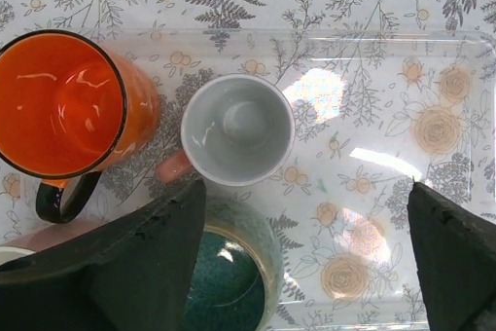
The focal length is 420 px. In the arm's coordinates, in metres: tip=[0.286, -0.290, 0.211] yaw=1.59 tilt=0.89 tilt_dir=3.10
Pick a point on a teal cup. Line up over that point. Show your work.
Teal cup: pixel (221, 290)
Going straight down, the gripper lands at: (290, 163)
Offset right in the picture ≈ -0.055 m
Offset up in the picture ≈ -0.103 m
Picture right, in the arm's axes = (cos(yaw), sin(yaw)) = (cos(1.59), sin(1.59)) = (-0.019, 1.000)
Picture up, in the arm's axes = (-sin(yaw), cos(yaw)) = (-1.000, -0.019)
Move = offset right * picture right + offset up * picture up = -0.055 * (-0.019, 1.000) + (-0.103) * (-1.000, -0.019) = (0.104, -0.053) m
New position = tip + move = (0.286, -0.290) + (0.104, -0.053) = (0.390, -0.343) m
Length of the move = sqrt(0.104^2 + (-0.053)^2) = 0.117 m
Lined up before the move (within 0.02 m)? 0.117 >= 0.02, so no
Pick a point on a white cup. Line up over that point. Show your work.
White cup: pixel (237, 128)
Going straight down, the gripper lands at: (290, 163)
Offset right in the picture ≈ -0.042 m
Offset up in the picture ≈ 0.027 m
Picture right, in the arm's axes = (cos(yaw), sin(yaw)) = (cos(1.59), sin(1.59)) = (-0.019, 1.000)
Picture up, in the arm's axes = (-sin(yaw), cos(yaw)) = (-1.000, -0.019)
Move = offset right * picture right + offset up * picture up = -0.042 * (-0.019, 1.000) + 0.027 * (-1.000, -0.019) = (-0.026, -0.043) m
New position = tip + move = (0.286, -0.290) + (-0.026, -0.043) = (0.260, -0.333) m
Length of the move = sqrt((-0.026)^2 + (-0.043)^2) = 0.050 m
Lined up before the move (within 0.02 m)? 0.050 >= 0.02, so no
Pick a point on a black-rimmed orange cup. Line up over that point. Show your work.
Black-rimmed orange cup: pixel (56, 104)
Going straight down, the gripper lands at: (290, 163)
Offset right in the picture ≈ -0.180 m
Offset up in the picture ≈ 0.044 m
Picture right, in the arm's axes = (cos(yaw), sin(yaw)) = (cos(1.59), sin(1.59)) = (-0.019, 1.000)
Picture up, in the arm's axes = (-sin(yaw), cos(yaw)) = (-1.000, -0.019)
Move = offset right * picture right + offset up * picture up = -0.180 * (-0.019, 1.000) + 0.044 * (-1.000, -0.019) = (-0.041, -0.181) m
New position = tip + move = (0.286, -0.290) + (-0.041, -0.181) = (0.245, -0.471) m
Length of the move = sqrt((-0.041)^2 + (-0.181)^2) = 0.186 m
Lined up before the move (within 0.02 m)? 0.186 >= 0.02, so no
